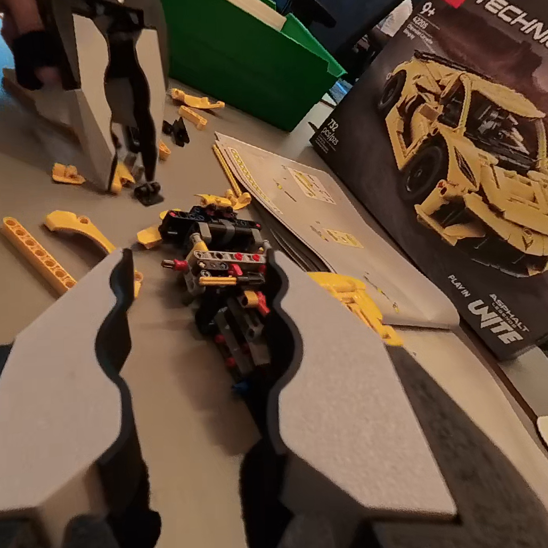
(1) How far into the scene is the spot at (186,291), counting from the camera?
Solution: About 26.1 centimeters
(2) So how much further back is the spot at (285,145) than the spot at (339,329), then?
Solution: About 49.3 centimeters
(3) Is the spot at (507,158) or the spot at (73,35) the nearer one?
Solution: The spot at (73,35)
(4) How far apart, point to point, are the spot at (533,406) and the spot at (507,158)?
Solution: About 25.4 centimeters
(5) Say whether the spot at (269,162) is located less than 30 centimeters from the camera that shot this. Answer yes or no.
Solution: No
